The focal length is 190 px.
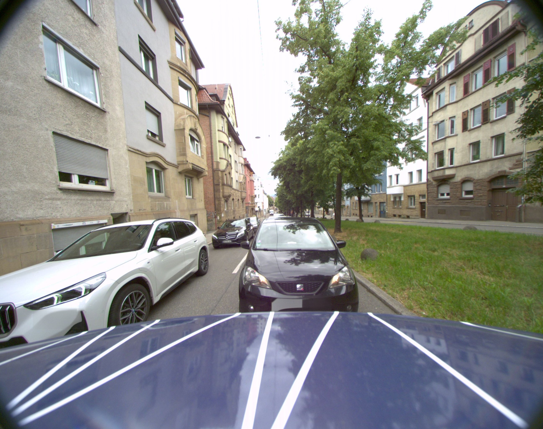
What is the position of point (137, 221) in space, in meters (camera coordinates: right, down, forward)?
(-6.33, 0.24, 8.92)

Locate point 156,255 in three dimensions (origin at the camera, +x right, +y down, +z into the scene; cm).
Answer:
(-196, 65, 323)

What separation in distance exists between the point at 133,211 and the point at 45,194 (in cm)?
336

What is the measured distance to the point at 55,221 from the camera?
5.71 m

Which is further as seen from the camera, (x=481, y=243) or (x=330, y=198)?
(x=330, y=198)

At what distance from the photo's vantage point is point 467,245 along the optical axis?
20.2ft

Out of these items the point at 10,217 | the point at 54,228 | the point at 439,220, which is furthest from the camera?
the point at 439,220

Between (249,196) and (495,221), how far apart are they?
40.5m

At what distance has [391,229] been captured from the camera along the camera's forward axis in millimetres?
11962

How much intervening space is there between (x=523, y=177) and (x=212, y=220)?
877 inches

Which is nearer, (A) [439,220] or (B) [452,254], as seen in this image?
(B) [452,254]

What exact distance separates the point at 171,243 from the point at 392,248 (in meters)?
6.76

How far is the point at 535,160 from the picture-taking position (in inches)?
170

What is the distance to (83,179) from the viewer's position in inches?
263

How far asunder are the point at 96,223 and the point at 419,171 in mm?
31536

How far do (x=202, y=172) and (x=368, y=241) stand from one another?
13.3 metres

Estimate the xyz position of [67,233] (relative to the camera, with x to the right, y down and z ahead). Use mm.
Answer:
(-6462, 517, 6006)

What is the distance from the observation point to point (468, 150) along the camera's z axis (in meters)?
18.1

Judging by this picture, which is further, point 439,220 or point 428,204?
point 428,204

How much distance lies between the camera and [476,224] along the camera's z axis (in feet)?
52.0

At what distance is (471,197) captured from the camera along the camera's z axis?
59.8 ft

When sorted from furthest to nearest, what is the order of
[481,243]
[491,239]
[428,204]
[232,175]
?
[232,175], [428,204], [491,239], [481,243]

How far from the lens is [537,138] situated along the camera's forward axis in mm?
4240
